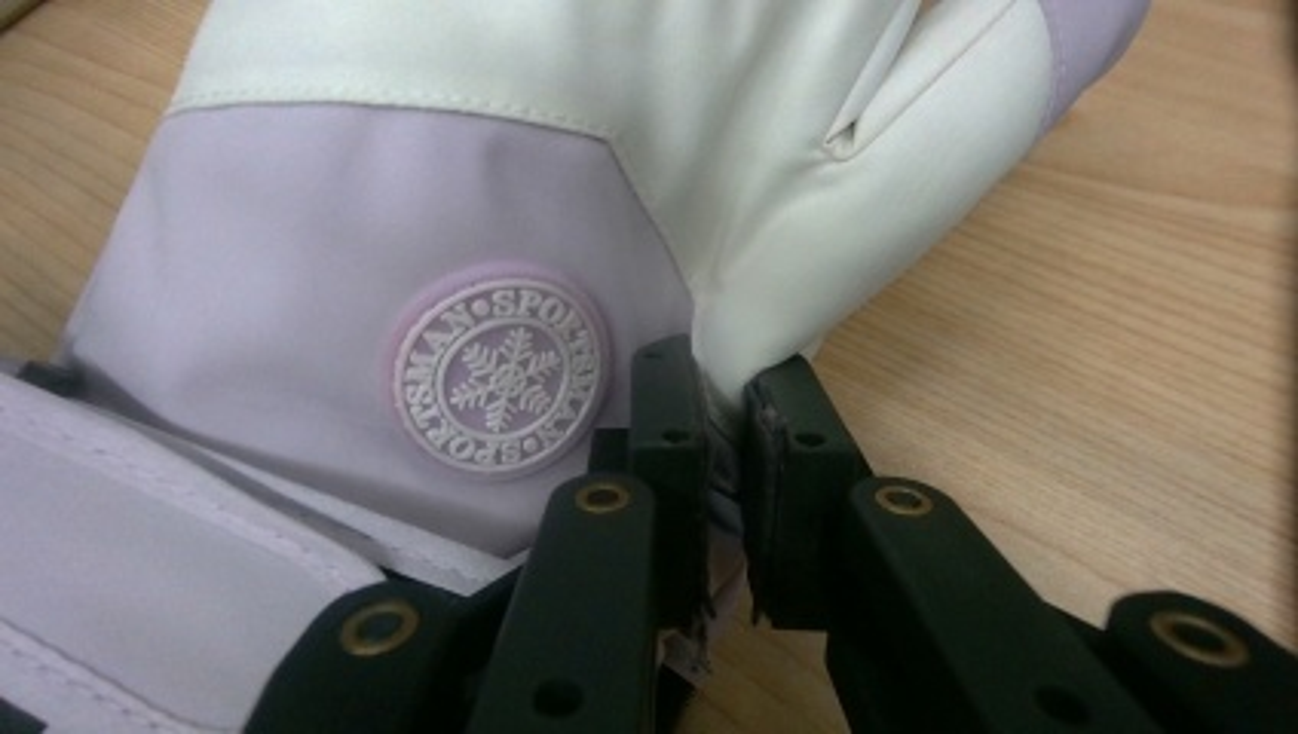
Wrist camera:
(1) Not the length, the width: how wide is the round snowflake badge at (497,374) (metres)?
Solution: 0.026 meters
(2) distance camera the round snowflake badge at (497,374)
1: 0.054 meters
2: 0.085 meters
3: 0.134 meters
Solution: 2: 0.085 meters
